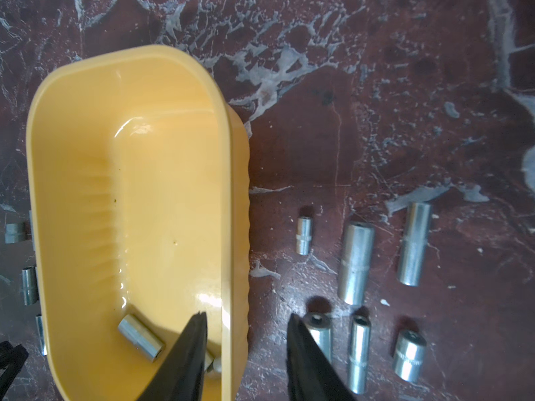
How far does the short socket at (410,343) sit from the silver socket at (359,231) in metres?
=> 0.071
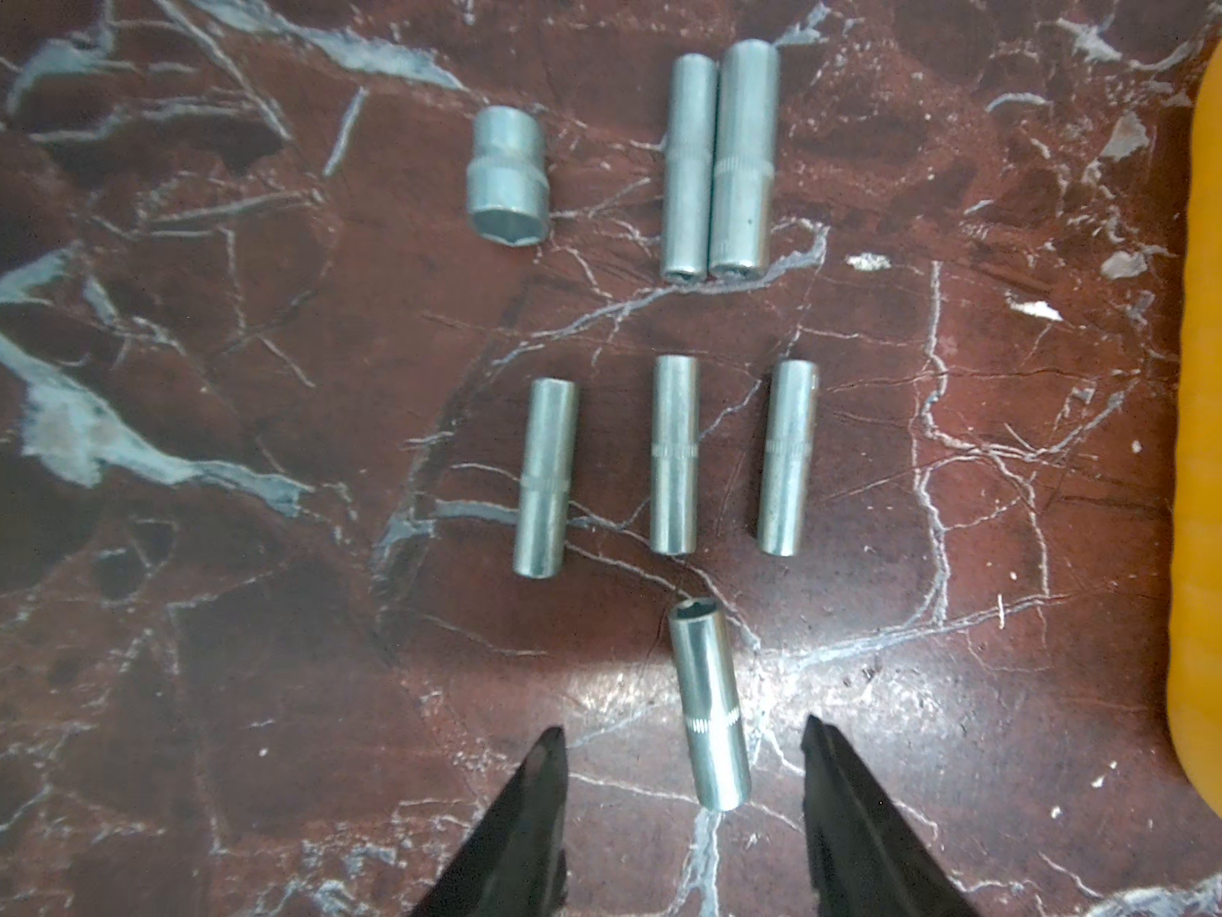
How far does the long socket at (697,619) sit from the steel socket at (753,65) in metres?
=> 0.123
